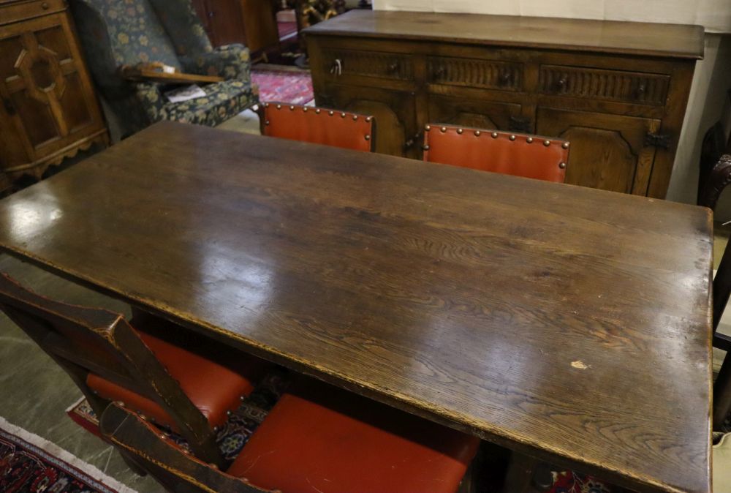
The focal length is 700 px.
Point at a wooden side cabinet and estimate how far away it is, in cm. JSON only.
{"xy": [517, 83], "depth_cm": 235.6}
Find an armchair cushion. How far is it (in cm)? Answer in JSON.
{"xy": [202, 107], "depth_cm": 332.4}
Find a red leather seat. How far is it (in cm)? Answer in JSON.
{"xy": [193, 382], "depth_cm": 160.0}
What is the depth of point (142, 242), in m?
1.610
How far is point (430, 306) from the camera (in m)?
1.383
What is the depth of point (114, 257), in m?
1.571
